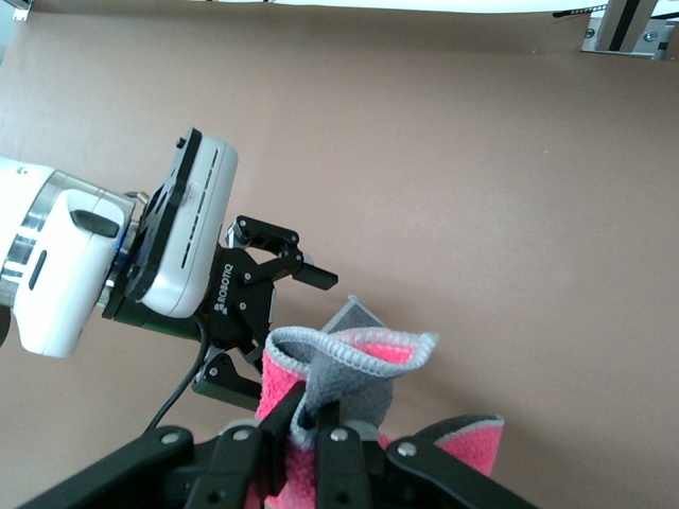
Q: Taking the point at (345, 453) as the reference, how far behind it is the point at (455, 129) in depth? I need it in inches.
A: roughly 16.3 inches
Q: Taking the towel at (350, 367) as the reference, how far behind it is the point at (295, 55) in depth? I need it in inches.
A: roughly 19.6 inches
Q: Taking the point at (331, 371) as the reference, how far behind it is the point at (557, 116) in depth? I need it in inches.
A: roughly 13.4 inches
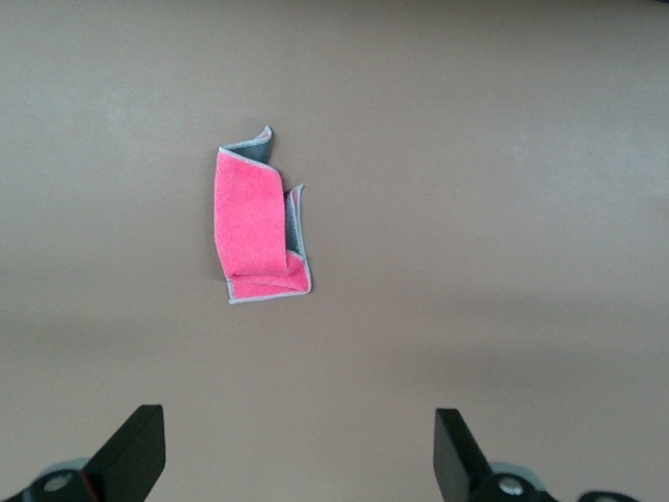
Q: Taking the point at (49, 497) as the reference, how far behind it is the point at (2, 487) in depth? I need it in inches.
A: roughly 19.9 inches
